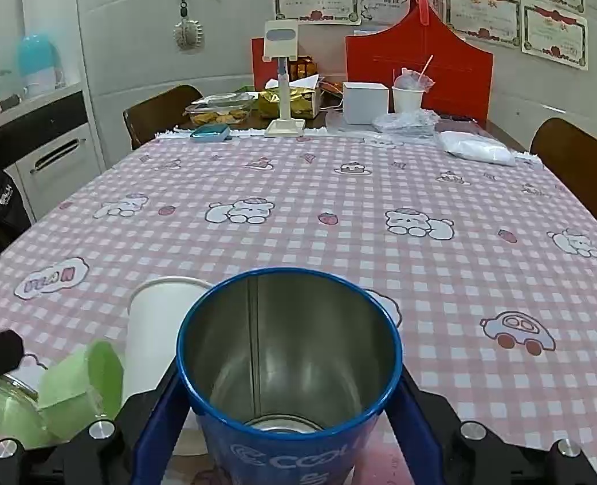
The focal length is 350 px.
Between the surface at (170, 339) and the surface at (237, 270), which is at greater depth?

I think the surface at (237, 270).

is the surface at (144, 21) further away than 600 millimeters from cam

Yes

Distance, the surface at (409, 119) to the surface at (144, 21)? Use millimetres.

Around 1053 millimeters.

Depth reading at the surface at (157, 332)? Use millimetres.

The depth is 171 millimeters.

